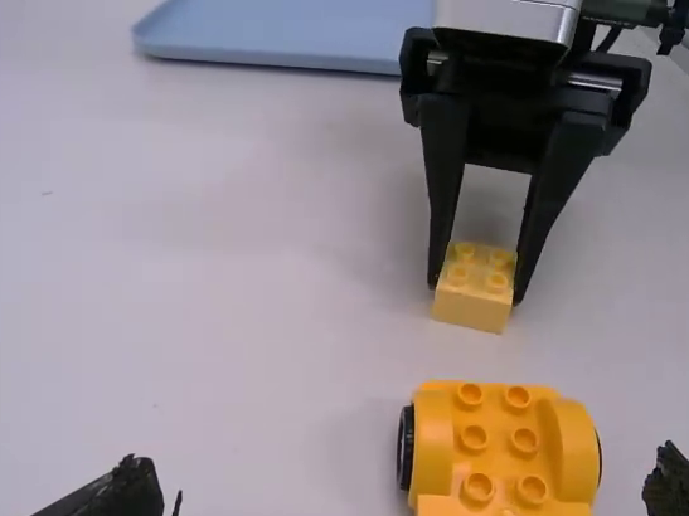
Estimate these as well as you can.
- Quick one: fingertip distance to the paler yellow block at <475, 283>? Reply in plain English.
- It measures 0.130 m.
